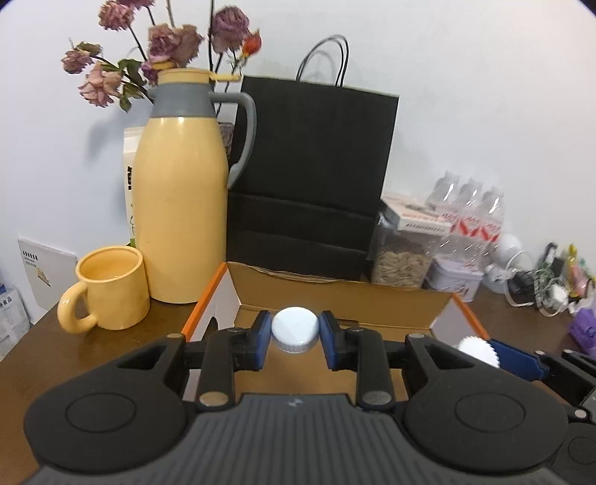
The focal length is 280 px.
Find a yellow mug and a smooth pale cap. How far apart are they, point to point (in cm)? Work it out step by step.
Yellow mug: at (108, 287), depth ≈ 26.6 cm
Smooth pale cap: at (294, 328), depth ≈ 13.5 cm
Gap across the image ≈ 21.6 cm
Depth gap = 26.6 − 13.5 = 13.1 cm
Distance = √(gap across the image² + depth gap²) = √(21.6² + 13.1²) = 25.3 cm
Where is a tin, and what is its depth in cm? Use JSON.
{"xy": [455, 280], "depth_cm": 45.2}
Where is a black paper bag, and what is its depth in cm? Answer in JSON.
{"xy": [313, 175], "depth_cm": 43.5}
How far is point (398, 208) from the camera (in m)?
0.433
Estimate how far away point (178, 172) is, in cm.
30.0
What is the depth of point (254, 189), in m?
0.453
